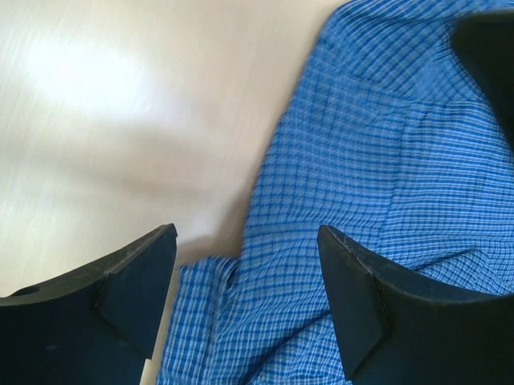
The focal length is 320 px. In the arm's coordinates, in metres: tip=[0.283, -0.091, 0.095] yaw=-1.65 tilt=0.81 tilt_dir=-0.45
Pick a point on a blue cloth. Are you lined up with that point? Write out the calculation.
Blue cloth: pixel (389, 152)
Spot straight below the gripper: (209, 203)
Gap right in the picture ~ 0.155 m
Gap up in the picture ~ 0.035 m
Picture right, in the arm's axes = (cos(yaw), sin(yaw)) = (cos(-1.65), sin(-1.65)) = (-0.079, -0.997)
Picture up, in the arm's axes = (-sin(yaw), cos(yaw)) = (0.997, -0.079)
Move = gap right * picture right + gap up * picture up = 0.155 * (-0.079, -0.997) + 0.035 * (0.997, -0.079) = (0.023, -0.157) m
Goal = tip + move = (0.283, -0.091) + (0.023, -0.157) = (0.306, -0.248) m
Distance to move = sqrt(0.023**2 + (-0.157)**2) = 0.159 m
Lined up (within 0.02 m)? 0.159 >= 0.02, so no
